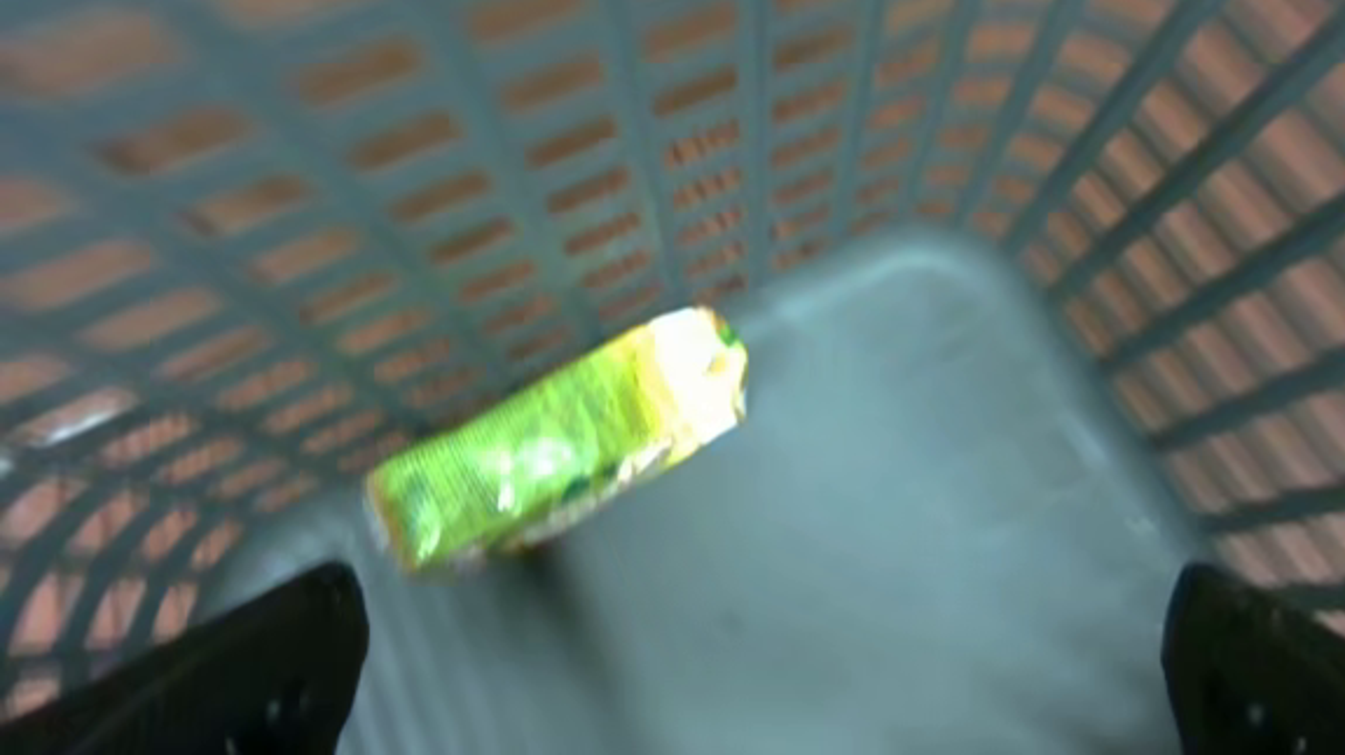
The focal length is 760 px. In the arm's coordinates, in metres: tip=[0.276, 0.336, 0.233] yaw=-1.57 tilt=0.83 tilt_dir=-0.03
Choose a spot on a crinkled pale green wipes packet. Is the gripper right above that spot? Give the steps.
Crinkled pale green wipes packet: at (497, 485)
Going straight down, the gripper lands at: (726, 625)
Error right in the picture ~ -0.078 m
Error up in the picture ~ 0.042 m
Picture right, in the arm's axes = (cos(yaw), sin(yaw)) = (cos(-1.57), sin(-1.57)) = (0.001, -1.000)
Picture up, in the arm's axes = (-sin(yaw), cos(yaw)) = (1.000, 0.001)
Move = error right * picture right + error up * picture up = -0.078 * (0.001, -1.000) + 0.042 * (1.000, 0.001) = (0.042, 0.078) m
Target = tip + move = (0.276, 0.336) + (0.042, 0.078) = (0.318, 0.414) m
Distance to move = sqrt(0.042**2 + 0.078**2) = 0.089 m
Lined up (within 0.02 m)? 0.089 >= 0.02, so no
